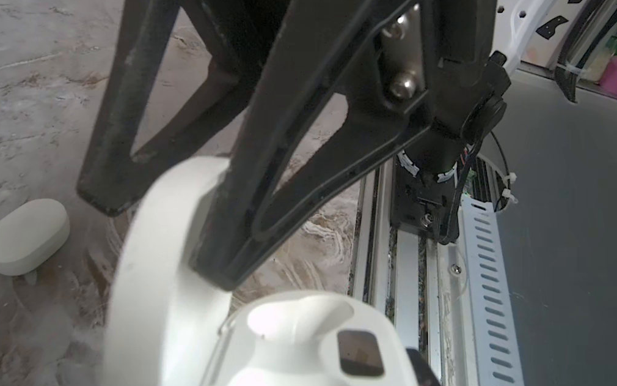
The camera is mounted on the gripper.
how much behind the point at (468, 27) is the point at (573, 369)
~26.8 cm.
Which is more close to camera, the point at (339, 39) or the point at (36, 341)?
The point at (339, 39).
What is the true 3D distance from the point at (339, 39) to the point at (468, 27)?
~5.1 cm.
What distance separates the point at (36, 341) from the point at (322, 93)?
~31.0 cm.
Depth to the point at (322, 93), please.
~8.7 cm.
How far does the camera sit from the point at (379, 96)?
~11.4 cm.
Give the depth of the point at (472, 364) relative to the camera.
~36.1 cm.
